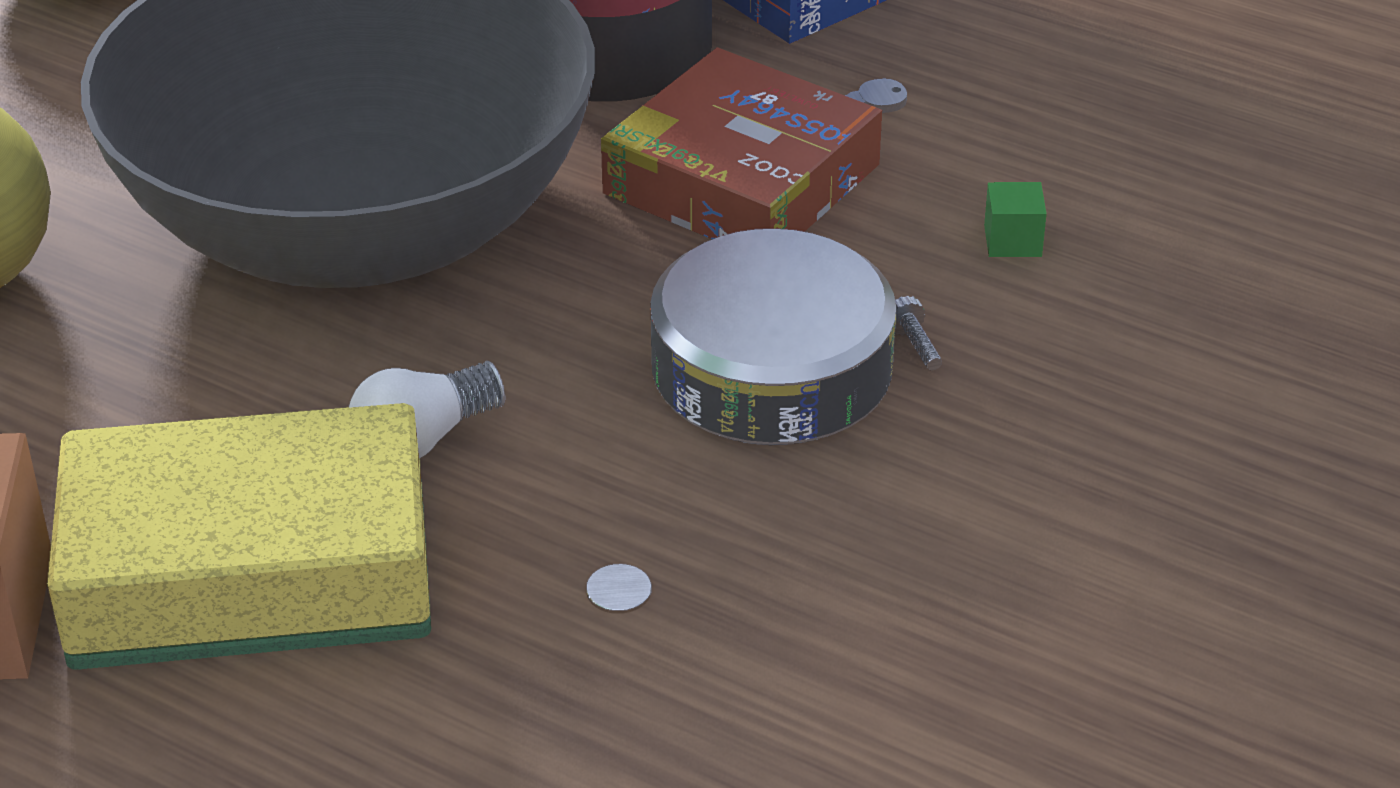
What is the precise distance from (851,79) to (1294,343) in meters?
0.229

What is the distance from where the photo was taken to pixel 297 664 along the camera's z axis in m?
0.804

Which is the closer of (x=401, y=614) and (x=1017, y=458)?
(x=401, y=614)

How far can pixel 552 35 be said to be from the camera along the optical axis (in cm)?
98.2

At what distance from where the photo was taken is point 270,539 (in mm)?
793

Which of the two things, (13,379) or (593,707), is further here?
(13,379)

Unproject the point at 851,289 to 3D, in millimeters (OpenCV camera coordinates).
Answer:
(52, -36, 892)

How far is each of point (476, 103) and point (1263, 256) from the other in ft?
1.011

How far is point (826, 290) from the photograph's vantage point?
0.891 m

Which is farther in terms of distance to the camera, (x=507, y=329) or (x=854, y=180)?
(x=854, y=180)

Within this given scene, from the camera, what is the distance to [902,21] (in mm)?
1088

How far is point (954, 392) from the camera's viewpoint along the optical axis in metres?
0.904

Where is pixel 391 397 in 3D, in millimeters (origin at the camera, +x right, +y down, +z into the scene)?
(-102, 1, 855)

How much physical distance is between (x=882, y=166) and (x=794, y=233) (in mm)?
104

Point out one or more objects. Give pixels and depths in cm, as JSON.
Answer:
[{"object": "bolt", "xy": [912, 327], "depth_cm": 91.6}, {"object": "box", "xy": [740, 149], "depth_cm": 97.0}]

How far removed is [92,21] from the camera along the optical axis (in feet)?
3.575

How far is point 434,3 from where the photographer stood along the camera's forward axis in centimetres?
101.5

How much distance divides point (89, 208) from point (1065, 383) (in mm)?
378
